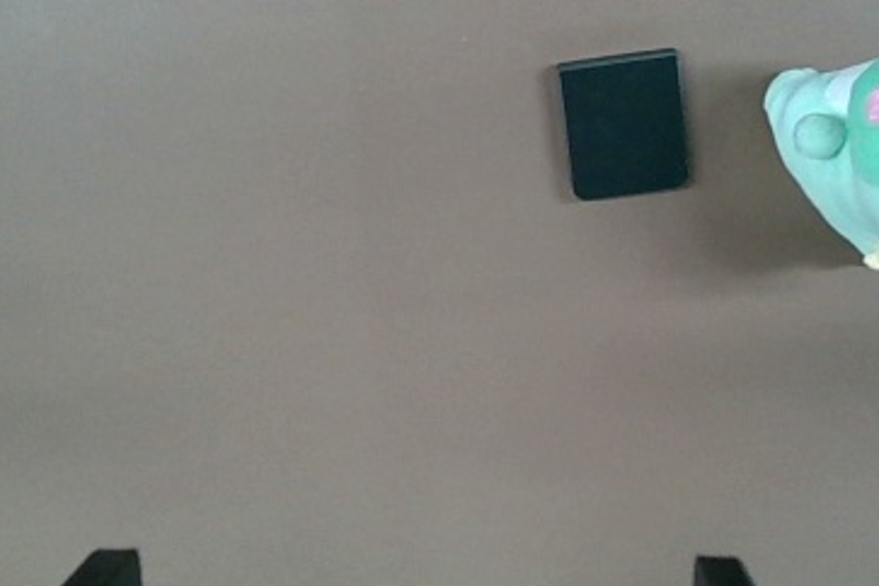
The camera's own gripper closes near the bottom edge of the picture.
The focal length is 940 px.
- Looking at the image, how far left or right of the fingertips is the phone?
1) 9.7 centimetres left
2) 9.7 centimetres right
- 2) 9.7 centimetres right
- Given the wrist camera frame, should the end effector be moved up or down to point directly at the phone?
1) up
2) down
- 1) up
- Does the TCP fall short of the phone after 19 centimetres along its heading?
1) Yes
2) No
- 1) Yes
